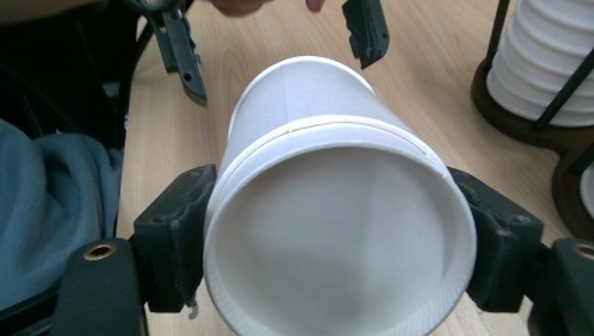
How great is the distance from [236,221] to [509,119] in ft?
0.761

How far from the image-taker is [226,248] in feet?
0.233

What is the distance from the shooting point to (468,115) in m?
0.243

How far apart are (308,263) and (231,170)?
0.029m

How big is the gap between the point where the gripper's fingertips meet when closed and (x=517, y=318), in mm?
147

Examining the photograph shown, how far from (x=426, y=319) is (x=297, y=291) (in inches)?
1.27

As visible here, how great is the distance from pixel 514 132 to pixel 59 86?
487 millimetres

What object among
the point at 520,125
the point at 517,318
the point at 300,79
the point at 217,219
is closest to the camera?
the point at 217,219

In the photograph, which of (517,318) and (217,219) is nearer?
(217,219)

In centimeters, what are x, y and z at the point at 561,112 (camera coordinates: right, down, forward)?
(17.3, -3.6, 19.8)

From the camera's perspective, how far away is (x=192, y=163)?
11.01 inches

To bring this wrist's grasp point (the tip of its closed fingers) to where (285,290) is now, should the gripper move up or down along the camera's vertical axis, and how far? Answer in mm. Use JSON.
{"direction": "down", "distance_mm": 24}

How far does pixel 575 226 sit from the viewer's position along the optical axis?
178 millimetres

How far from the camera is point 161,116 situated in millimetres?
324

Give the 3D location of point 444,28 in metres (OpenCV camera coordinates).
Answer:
(0.149, -0.140, 0.304)

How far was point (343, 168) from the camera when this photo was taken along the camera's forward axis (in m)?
0.065

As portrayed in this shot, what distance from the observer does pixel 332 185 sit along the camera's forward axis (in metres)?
0.067

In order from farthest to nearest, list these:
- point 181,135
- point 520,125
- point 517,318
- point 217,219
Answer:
1. point 181,135
2. point 520,125
3. point 517,318
4. point 217,219

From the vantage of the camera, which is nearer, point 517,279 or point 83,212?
point 517,279

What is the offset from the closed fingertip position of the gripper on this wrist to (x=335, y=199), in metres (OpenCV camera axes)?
(0.000, 0.000, -0.045)

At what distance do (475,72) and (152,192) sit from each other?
0.973 ft

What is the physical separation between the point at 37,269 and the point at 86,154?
5.60 inches

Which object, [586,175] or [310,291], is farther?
[586,175]

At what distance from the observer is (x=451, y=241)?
0.070m

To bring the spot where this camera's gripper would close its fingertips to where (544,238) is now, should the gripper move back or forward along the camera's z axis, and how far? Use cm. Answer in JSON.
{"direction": "forward", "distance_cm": 7.1}

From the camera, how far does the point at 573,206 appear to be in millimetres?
181

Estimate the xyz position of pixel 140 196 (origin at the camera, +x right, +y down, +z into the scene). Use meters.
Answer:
(-0.139, 0.026, 0.272)
